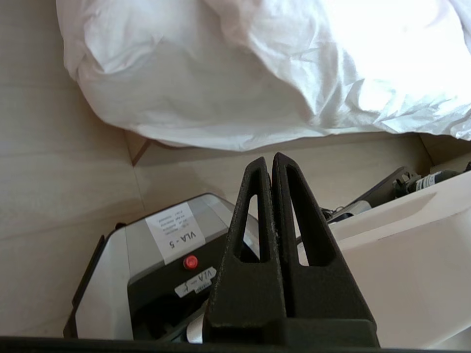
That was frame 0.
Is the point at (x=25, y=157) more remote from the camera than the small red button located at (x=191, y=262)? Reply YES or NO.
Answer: YES
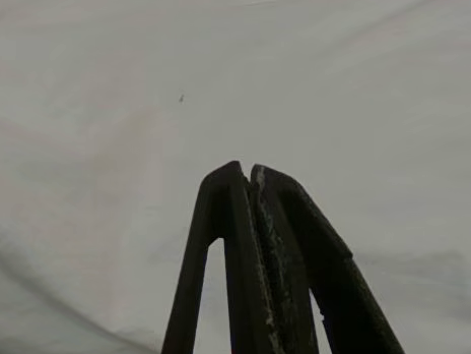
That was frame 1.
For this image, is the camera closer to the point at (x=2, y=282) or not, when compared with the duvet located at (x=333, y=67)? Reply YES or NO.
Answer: YES
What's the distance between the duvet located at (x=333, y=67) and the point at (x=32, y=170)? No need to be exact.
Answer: roughly 164 mm
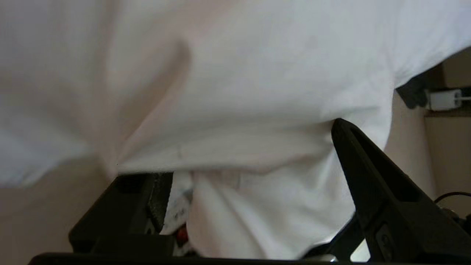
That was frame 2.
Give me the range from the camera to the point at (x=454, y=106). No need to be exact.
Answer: roughly 1200 mm
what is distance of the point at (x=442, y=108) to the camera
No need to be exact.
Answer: roughly 1241 mm
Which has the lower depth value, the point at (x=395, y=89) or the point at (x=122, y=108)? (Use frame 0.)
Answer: the point at (x=122, y=108)
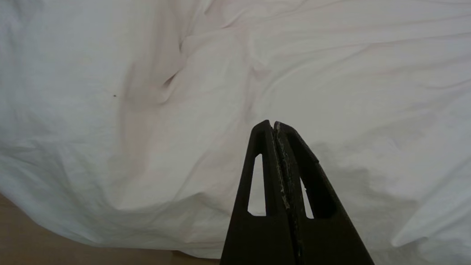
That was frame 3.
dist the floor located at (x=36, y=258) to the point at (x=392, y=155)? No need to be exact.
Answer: roughly 946 mm
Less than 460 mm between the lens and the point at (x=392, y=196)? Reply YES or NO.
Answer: YES
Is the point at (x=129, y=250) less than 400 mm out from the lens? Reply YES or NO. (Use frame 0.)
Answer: NO
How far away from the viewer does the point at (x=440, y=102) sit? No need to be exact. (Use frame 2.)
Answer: roughly 1241 mm
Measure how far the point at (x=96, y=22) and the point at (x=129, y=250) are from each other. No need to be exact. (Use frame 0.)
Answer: roughly 379 mm
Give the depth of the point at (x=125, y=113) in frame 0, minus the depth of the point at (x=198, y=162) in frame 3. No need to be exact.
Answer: 214 mm
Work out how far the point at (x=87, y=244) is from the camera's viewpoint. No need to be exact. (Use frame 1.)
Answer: roughly 316 mm
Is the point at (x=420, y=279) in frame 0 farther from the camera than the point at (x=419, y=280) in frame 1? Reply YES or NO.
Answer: NO
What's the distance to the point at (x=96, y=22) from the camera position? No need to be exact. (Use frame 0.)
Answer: roughly 412 mm
